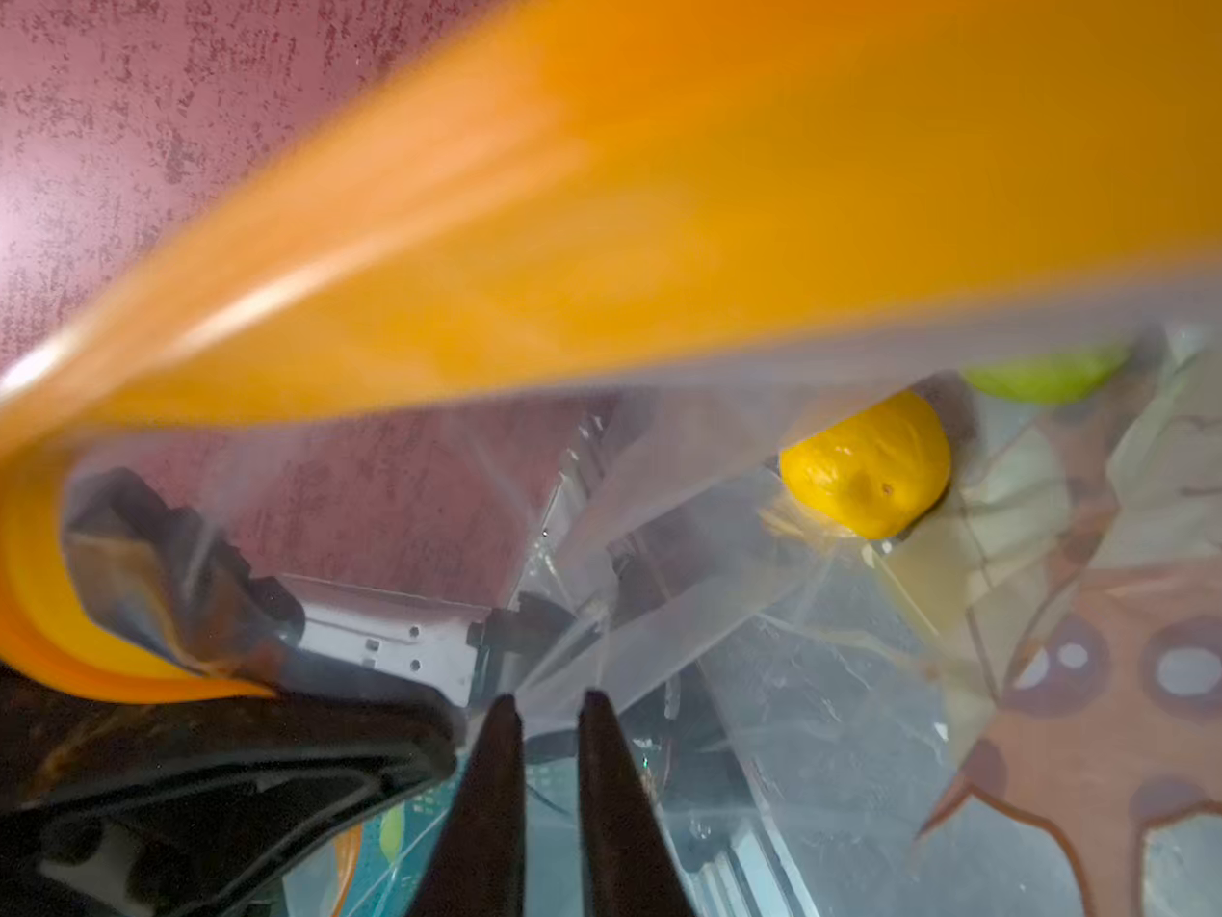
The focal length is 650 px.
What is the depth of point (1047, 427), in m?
0.279
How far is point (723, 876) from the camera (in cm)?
37.1
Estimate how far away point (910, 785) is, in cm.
29.5
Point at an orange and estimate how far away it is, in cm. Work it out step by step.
Position in the image: (868, 474)
Opposite edges: (809, 507), (945, 439)
Apparent size = sqrt((945 - 809)^2 + (507 - 439)^2) = 152 px
Real size ≈ 6.8 cm
Depth = focal length * real size / apparent size = 650 * 6.8 / 152 = 29.1 cm
